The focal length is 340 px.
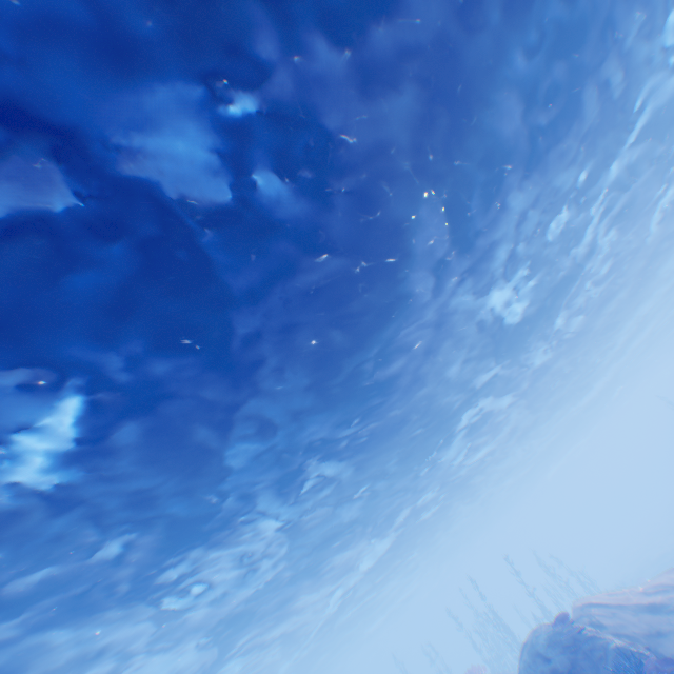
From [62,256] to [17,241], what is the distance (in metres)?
0.55

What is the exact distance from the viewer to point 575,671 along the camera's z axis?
31.3ft

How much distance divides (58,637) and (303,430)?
405 inches

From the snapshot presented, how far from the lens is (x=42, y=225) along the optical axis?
5141mm

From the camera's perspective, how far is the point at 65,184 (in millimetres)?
5020

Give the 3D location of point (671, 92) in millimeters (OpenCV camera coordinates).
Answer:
(12278, -8991, 12375)

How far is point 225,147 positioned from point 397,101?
3.77 metres

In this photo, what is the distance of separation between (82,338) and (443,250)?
9507 mm

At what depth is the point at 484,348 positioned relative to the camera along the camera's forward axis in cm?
1611

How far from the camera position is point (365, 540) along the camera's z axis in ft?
76.3

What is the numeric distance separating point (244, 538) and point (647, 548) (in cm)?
4778

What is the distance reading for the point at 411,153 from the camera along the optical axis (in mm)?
7906

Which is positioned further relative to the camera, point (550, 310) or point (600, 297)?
point (600, 297)

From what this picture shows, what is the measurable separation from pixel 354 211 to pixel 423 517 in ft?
92.9

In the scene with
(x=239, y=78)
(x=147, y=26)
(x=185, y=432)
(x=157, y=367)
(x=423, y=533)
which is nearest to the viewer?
(x=147, y=26)

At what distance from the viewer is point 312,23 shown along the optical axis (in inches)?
218

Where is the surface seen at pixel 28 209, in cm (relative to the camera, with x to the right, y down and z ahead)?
(-453, -188, 495)

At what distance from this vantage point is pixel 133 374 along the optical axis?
286 inches

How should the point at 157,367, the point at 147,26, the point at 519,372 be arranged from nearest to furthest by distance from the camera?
the point at 147,26 → the point at 157,367 → the point at 519,372

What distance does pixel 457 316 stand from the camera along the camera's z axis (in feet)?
43.1

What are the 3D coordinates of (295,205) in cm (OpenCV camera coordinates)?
(-88, -277, 711)

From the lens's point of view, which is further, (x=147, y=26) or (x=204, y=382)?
(x=204, y=382)

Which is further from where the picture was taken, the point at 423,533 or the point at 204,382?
the point at 423,533
